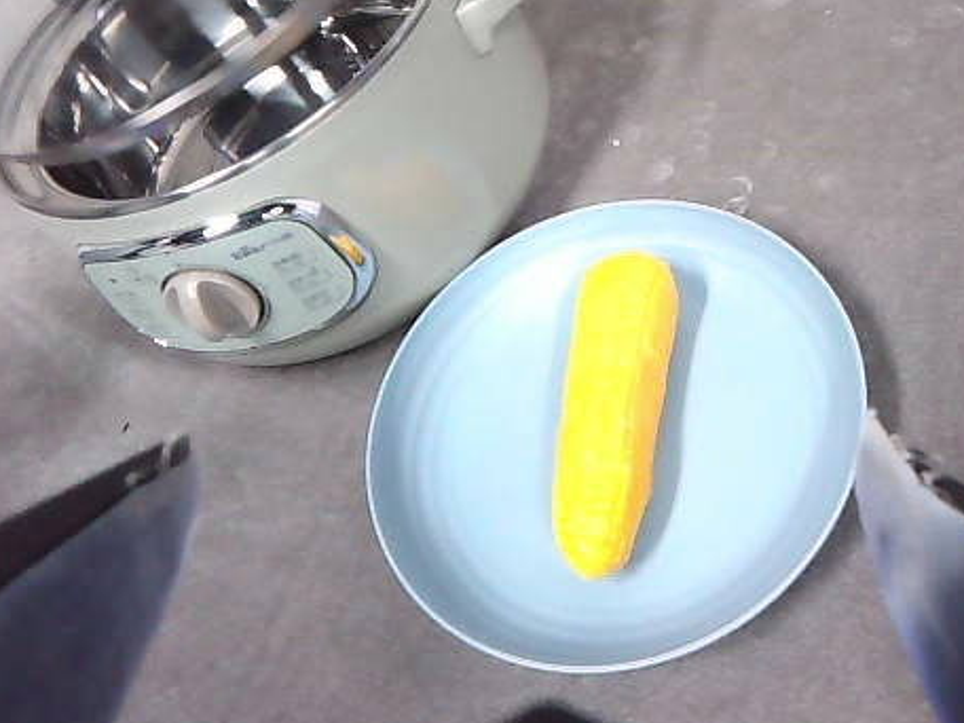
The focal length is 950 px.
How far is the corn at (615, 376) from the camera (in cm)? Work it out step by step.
Actual size ≈ 12.8 cm
Edges: (586, 575), (635, 251)
Size in the image = sqrt((635 - 586)^2 + (575 - 251)^2) = 328 px
Distance = focal length * actual size / size in the image = 950 * 12.8 / 328 = 37.1 cm
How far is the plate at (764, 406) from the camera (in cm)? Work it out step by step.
Actual size ≈ 19.3 cm
Edges: (368, 436), (857, 436)
Size in the image = 857 - 368 = 489 px
Distance = focal length * actual size / size in the image = 950 * 19.3 / 489 = 37.5 cm
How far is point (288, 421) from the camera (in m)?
0.451
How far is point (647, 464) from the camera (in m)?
0.348
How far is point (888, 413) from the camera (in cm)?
35.1
